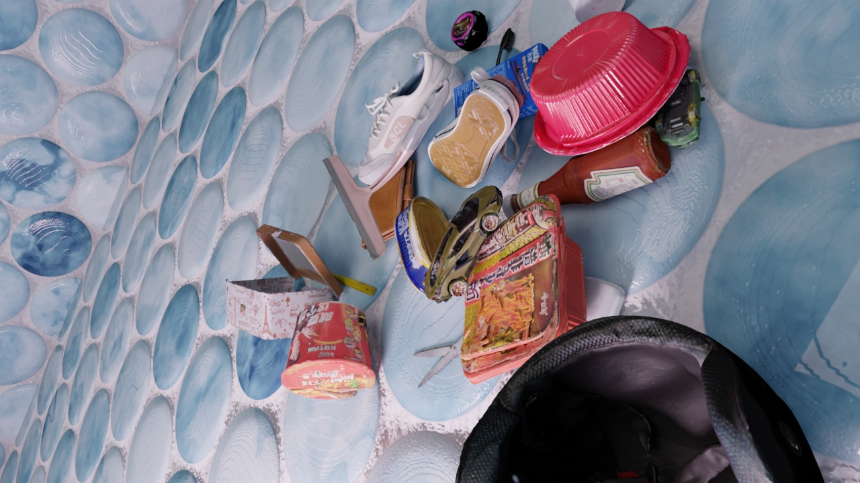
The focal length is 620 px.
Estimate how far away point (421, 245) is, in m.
0.844
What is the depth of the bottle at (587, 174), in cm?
71.0
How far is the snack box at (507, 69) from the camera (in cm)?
86.0
